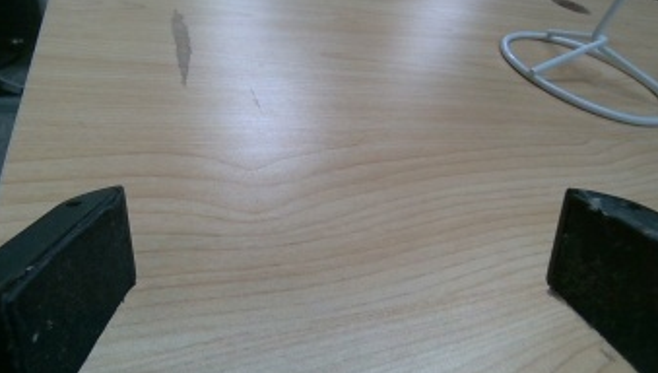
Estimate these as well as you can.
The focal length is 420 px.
What's the depth of the surface at (251, 125) in this frame?
Answer:
20.5 cm.
Depth estimate for the surface at (309, 339), please.
Answer:
13.3 cm, roughly.
I want the one farther from the camera, the surface at (53, 168) or the surface at (488, 156).
Answer:
Looks like the surface at (488, 156).
I need the actual distance from the surface at (488, 156) to the surface at (309, 339), not the on-screen one.
Answer:
My estimate is 15.4 cm.
Need depth of the surface at (375, 133) from the camera.
Answer:
The camera is 22.7 cm from the surface at (375, 133).
Can you tell me which is farther away, the surface at (220, 127) or the surface at (301, 63)?
Answer:
I'd go with the surface at (301, 63).
